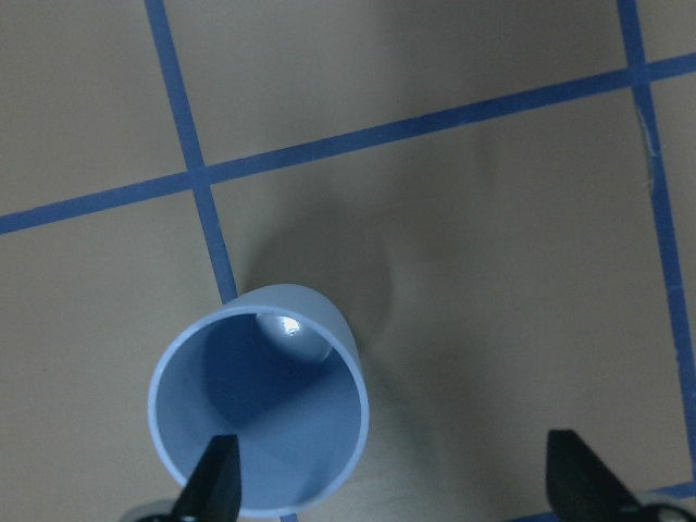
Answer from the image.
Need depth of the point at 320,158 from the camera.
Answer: 0.256 metres
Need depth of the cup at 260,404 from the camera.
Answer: 0.240 metres
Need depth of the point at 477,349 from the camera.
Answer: 0.272 metres
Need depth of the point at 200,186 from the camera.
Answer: 0.258 metres
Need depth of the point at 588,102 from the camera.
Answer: 0.253 metres
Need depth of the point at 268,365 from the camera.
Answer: 0.263 metres
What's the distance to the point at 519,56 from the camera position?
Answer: 0.249 metres
